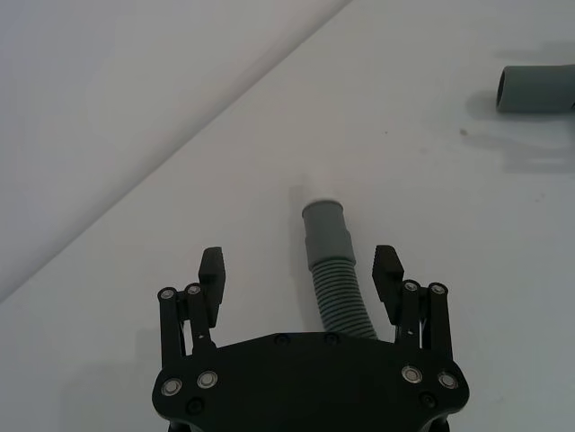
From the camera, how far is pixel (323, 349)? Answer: Approximately 10.6 centimeters.
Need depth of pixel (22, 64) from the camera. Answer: Around 23.7 centimeters.
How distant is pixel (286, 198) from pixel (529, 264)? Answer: approx 16.0 centimeters
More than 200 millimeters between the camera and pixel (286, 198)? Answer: Yes.
